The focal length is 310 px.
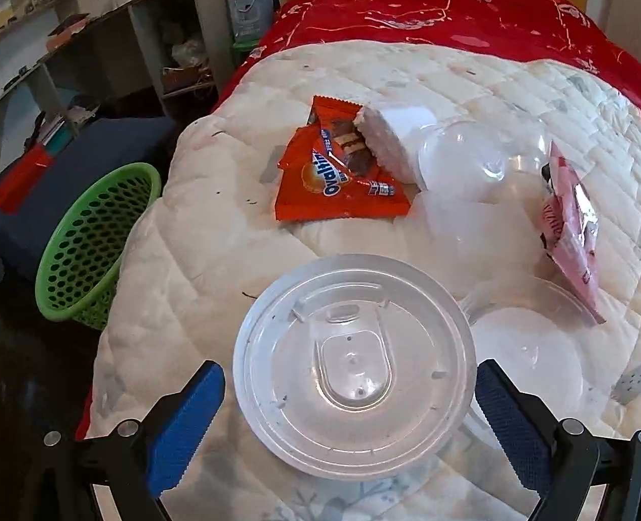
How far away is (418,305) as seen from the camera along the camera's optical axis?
0.381ft

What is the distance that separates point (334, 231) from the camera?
0.178 m

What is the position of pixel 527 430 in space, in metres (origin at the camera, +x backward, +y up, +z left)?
(-0.061, -0.046, -0.055)

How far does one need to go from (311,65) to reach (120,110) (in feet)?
7.413

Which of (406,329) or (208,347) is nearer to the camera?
(406,329)

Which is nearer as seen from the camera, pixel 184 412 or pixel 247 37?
pixel 184 412

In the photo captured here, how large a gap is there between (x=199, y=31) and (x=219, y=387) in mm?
1781

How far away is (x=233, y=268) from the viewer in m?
0.165

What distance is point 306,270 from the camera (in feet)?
0.402

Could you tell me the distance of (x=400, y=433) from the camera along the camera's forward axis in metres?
0.094

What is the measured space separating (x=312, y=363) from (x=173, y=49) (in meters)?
1.783

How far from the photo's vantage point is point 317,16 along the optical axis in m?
0.605

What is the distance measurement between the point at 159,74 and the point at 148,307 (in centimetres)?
168.7

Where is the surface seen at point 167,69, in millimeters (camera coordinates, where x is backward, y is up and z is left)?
(-1257, 1003, 820)

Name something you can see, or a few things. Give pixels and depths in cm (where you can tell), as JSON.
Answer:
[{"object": "white quilt", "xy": [227, 236], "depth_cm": 17.9}, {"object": "clear plastic lid", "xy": [354, 377]}, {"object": "clear domed lid", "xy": [479, 160]}, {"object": "orange Ovaltine wrapper", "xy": [338, 176], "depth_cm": 17.5}, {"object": "pink wrapper", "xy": [570, 226], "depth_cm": 12.8}]

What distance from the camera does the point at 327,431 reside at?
0.098 metres

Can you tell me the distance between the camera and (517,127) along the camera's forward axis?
256 mm

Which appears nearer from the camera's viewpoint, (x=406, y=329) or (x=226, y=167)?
(x=406, y=329)
